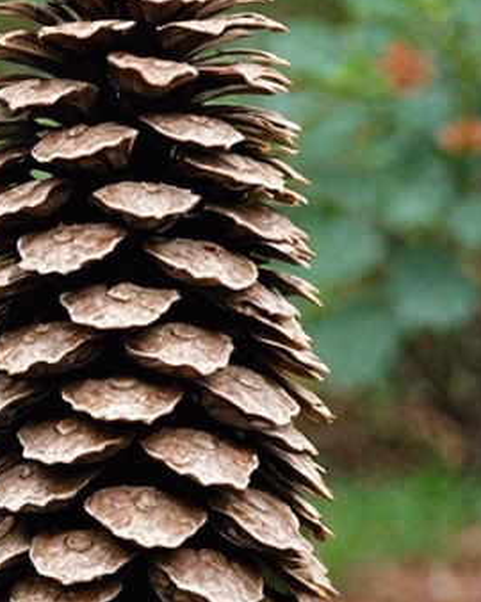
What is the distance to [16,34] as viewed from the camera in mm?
2147

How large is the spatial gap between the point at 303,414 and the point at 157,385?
26 centimetres

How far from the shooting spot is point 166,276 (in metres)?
2.14

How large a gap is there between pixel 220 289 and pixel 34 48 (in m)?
0.33

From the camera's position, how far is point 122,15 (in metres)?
2.18

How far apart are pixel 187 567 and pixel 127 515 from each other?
0.08 metres

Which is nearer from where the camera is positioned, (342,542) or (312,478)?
(312,478)

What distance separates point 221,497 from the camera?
6.94 feet

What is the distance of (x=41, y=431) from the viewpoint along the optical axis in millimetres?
2094

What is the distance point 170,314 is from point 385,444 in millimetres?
7649

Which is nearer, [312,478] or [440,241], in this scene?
[312,478]

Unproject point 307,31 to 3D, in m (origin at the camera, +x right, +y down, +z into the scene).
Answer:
(0.29, -1.19, 9.10)

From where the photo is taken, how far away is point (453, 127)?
8571 millimetres

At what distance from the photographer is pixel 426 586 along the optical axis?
8440 mm

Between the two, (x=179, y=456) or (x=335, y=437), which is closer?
(x=179, y=456)

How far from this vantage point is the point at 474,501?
913cm

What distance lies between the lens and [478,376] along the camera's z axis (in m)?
9.47

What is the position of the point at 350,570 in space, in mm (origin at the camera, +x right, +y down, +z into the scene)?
(445, 1100, 8500)

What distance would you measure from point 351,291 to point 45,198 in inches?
285

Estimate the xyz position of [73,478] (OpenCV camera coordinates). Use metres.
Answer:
(-0.17, 0.18, 2.08)

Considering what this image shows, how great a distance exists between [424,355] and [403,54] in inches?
63.1
